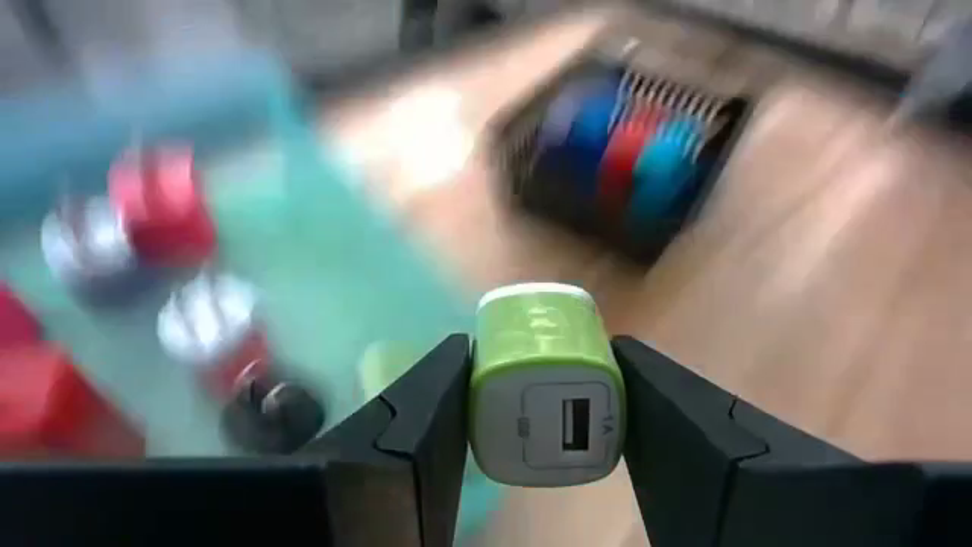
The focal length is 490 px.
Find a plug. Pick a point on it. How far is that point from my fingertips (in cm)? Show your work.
Where the fingertips would meet: at (534, 364), depth ≈ 11.0 cm
Plug: at (544, 385), depth ≈ 8.3 cm
Ahead = object depth - fingertip depth = 8.3 - 11.0 = -2.7 cm
Right of the fingertips ≈ -0.1 cm
Down from the fingertips ≈ -0.1 cm
Distance = √(ahead² + right² + down²) = √((-2.7)² + (-0.1)² + (-0.1)²) = 2.7 cm
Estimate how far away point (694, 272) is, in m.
0.291
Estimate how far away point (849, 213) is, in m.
0.336
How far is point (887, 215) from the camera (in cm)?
33.5
